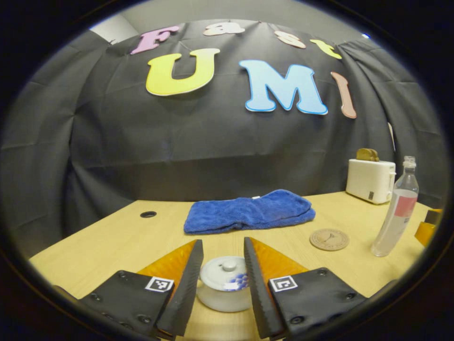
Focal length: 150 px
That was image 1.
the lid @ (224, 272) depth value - 10.9 cm
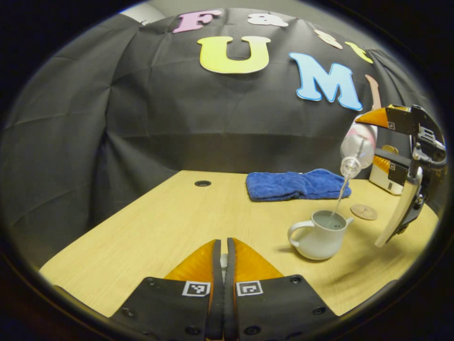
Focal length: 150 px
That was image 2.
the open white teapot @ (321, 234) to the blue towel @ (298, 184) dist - 26.2 cm
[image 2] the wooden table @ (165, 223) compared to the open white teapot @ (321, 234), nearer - the open white teapot
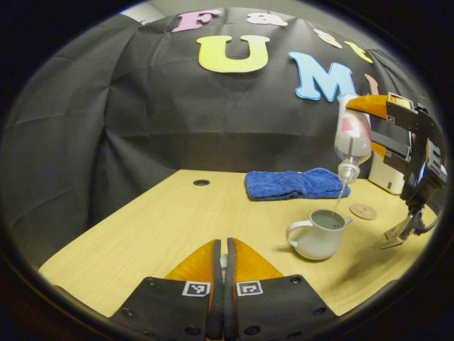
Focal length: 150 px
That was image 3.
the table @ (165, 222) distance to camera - 28.0 cm
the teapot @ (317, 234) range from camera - 17.0 cm
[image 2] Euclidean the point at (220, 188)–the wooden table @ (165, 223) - 24.4 cm
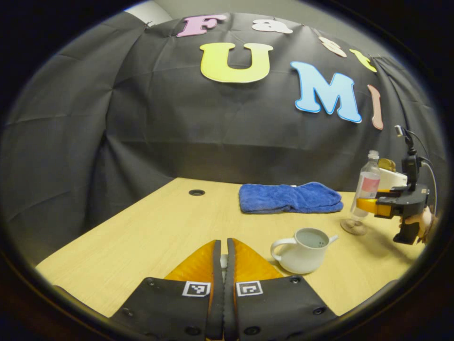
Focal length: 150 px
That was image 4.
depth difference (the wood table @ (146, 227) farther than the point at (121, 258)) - 11.7 cm
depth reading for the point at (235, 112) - 57.8 cm
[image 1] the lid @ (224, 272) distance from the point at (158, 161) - 53.5 cm
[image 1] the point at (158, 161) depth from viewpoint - 54.8 cm
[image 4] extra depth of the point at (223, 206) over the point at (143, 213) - 10.0 cm
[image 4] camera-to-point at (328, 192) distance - 44.3 cm
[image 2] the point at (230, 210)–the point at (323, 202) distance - 27.4 cm
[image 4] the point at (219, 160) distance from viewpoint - 63.8 cm
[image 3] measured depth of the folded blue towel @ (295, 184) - 40.8 cm
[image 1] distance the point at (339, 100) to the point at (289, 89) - 29.9 cm
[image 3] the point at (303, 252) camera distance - 18.3 cm
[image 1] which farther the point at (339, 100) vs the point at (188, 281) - the point at (339, 100)
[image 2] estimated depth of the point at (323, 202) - 37.0 cm
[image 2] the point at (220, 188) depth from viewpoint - 49.3 cm
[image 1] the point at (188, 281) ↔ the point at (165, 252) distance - 23.0 cm
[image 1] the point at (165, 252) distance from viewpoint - 24.3 cm
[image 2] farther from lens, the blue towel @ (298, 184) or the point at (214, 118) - the point at (214, 118)
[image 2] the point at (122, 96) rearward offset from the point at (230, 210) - 17.8 cm
